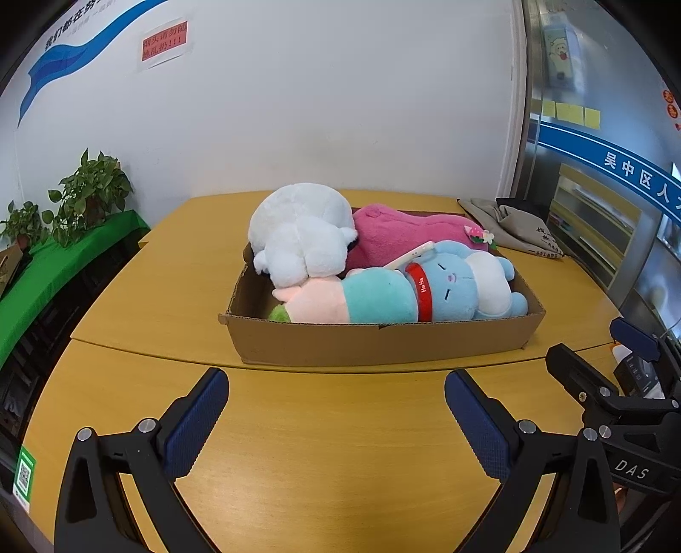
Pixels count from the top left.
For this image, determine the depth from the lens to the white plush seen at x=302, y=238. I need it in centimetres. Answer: Somewhere near 32.5 cm.
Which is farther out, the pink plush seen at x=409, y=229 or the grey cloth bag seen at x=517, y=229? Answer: I think the grey cloth bag.
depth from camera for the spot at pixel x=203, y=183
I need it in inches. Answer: Close to 35.8 in.
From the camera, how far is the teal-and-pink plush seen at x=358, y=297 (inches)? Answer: It's 11.8 in away.
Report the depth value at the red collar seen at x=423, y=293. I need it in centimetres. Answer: Close to 33.5 cm.
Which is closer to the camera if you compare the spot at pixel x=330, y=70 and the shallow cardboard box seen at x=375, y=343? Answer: The shallow cardboard box seen at x=375, y=343 is nearer.
